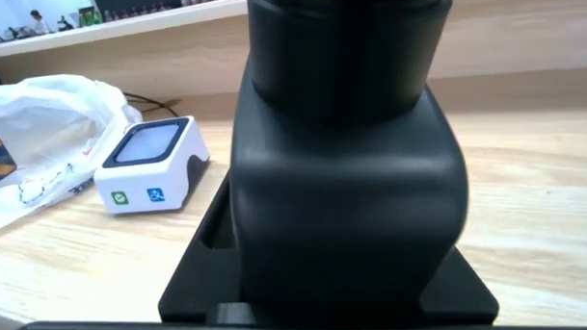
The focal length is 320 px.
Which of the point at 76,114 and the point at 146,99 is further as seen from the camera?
the point at 146,99

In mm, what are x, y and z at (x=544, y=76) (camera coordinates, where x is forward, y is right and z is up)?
(440, 346, 123)

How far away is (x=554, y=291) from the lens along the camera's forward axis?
20.8 centimetres

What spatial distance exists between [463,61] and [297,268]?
52.3 centimetres

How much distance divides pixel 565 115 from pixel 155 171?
450mm

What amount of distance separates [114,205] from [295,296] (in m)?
0.346

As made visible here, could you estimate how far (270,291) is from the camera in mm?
61

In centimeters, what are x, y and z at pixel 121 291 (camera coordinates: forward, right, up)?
(26.9, -14.8, -10.9)

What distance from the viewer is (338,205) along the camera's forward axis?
5.0 cm

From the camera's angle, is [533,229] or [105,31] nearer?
[533,229]

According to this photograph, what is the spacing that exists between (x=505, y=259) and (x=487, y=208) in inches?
2.06

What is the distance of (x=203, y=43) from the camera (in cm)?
59.9

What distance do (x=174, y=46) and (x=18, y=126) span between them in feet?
0.988

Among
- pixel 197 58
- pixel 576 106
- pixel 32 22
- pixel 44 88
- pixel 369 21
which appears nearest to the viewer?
pixel 369 21

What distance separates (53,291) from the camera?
0.284 m

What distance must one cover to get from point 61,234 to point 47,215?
0.188 feet

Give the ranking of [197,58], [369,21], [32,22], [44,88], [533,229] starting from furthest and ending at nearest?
[32,22] → [197,58] → [44,88] → [533,229] → [369,21]

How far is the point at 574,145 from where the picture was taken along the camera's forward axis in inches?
12.37

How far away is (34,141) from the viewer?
0.538 meters

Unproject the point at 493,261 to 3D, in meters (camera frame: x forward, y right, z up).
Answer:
(0.232, 0.146, -0.071)

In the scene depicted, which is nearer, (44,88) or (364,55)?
(364,55)

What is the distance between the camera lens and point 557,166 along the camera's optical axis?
0.296 metres

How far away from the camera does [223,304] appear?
0.066 meters
